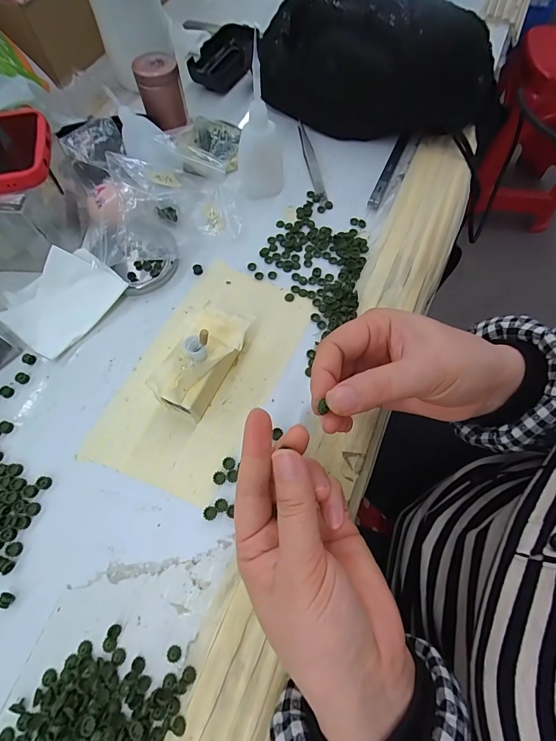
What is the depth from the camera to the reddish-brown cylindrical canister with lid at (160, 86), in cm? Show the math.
Edges: (150, 52), (170, 130)
Physical span across the line of sight ~ 8.4 cm
Span in the image = sqrt((170 - 150)**2 + (130 - 52)**2) = 81 px
Focal length ~ 350 px
Depth = focal length * physical span / span in the image = 350 * 8.4 / 81 = 36.3 cm
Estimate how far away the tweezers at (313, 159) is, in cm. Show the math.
Edges: (299, 121), (324, 205)
Physical span across the line of sight ~ 9.5 cm
Span in the image = sqrt((324 - 299)**2 + (205 - 121)**2) = 88 px
Depth = focal length * physical span / span in the image = 350 * 9.5 / 88 = 37.8 cm
